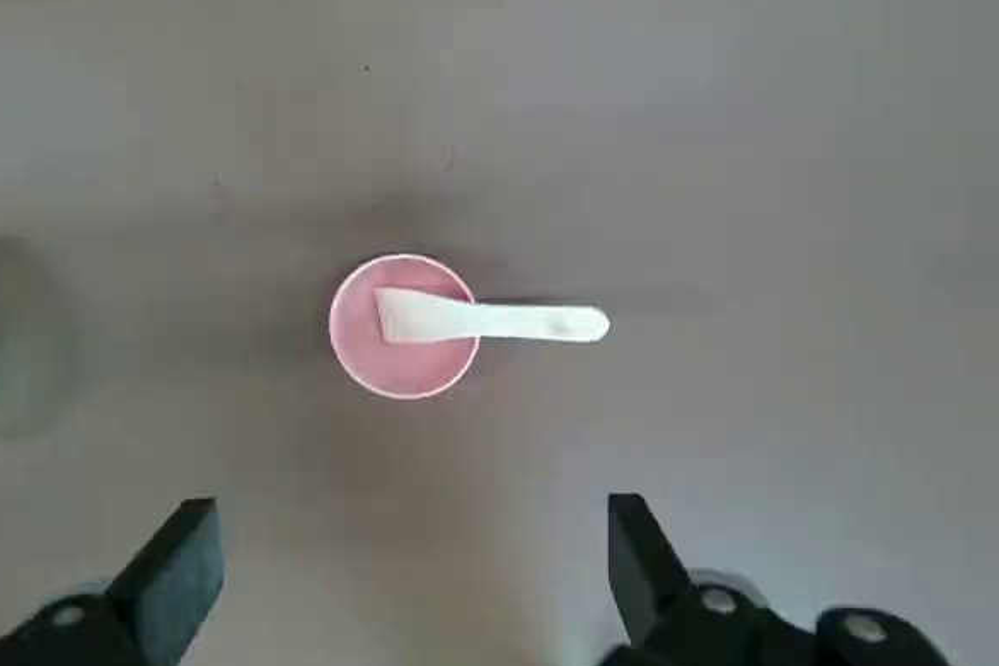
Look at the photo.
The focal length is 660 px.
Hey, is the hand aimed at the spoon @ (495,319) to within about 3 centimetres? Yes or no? No.
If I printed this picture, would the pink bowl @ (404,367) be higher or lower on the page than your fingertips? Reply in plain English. The pink bowl @ (404,367) is higher in the picture.
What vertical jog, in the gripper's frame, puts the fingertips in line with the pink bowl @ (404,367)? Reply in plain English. Move 7.4 centimetres down.
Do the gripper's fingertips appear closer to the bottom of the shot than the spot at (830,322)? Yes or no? Yes.
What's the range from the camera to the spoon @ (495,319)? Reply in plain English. Close to 50.4 centimetres.
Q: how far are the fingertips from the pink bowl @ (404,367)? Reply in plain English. Something like 40.5 centimetres.
